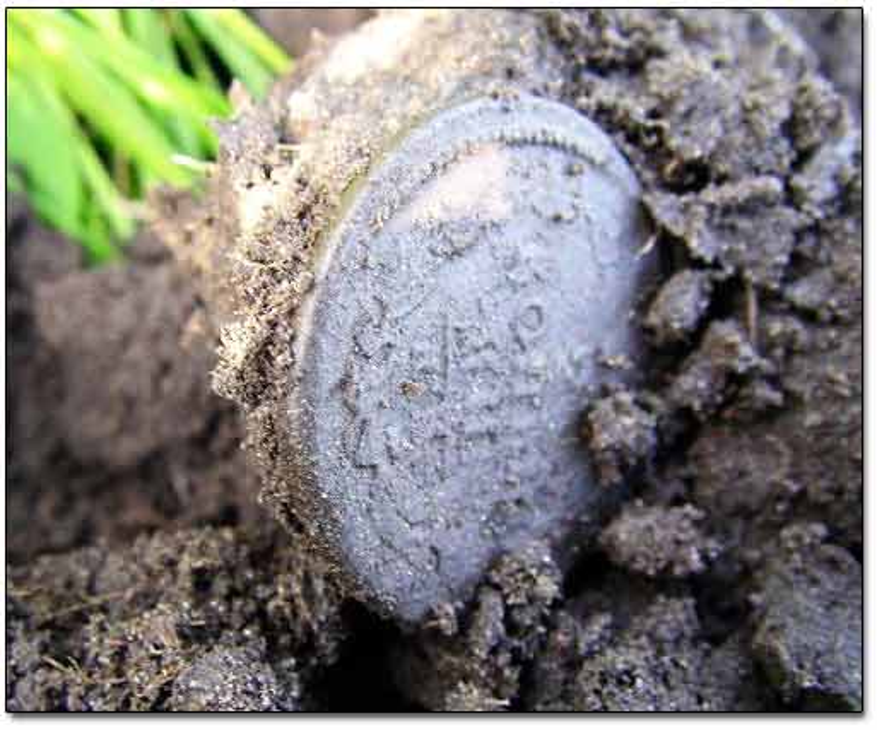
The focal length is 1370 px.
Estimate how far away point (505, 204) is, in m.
0.060
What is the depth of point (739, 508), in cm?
6.6
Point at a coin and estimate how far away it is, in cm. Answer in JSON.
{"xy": [464, 342], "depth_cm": 5.9}
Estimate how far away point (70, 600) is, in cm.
6.4
